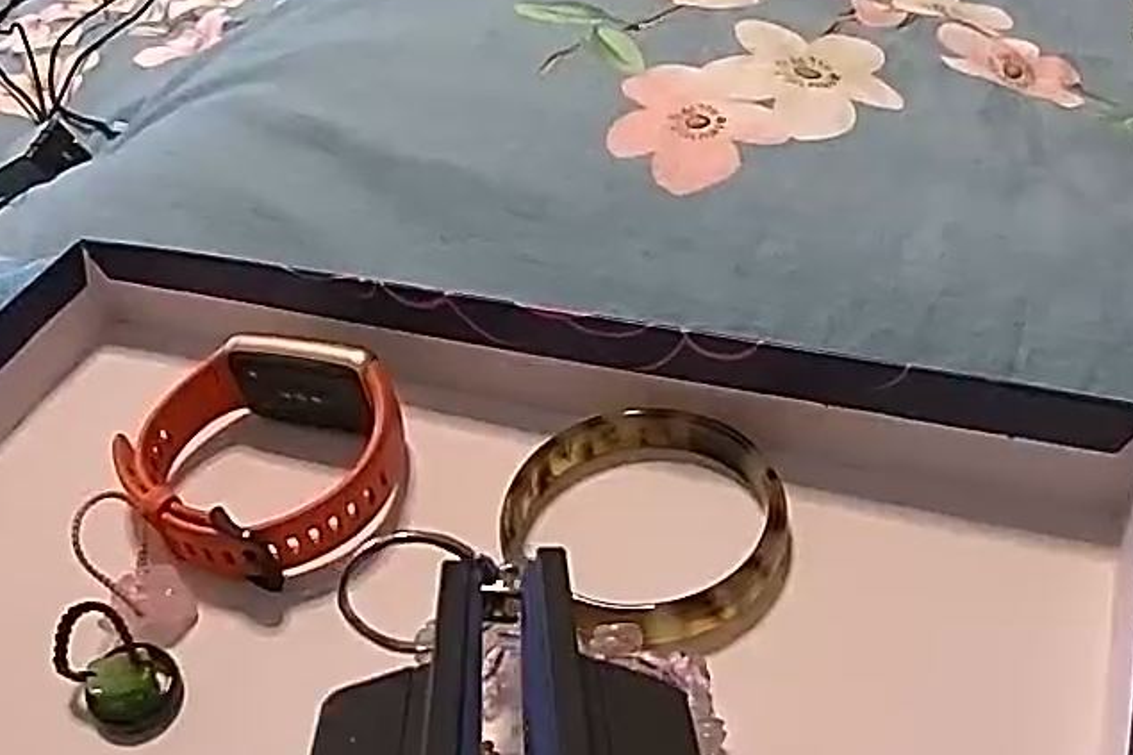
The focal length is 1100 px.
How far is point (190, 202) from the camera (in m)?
0.52
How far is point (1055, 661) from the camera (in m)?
0.19
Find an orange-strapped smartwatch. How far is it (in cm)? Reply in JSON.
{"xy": [282, 381], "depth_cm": 27.3}
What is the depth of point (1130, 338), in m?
0.36
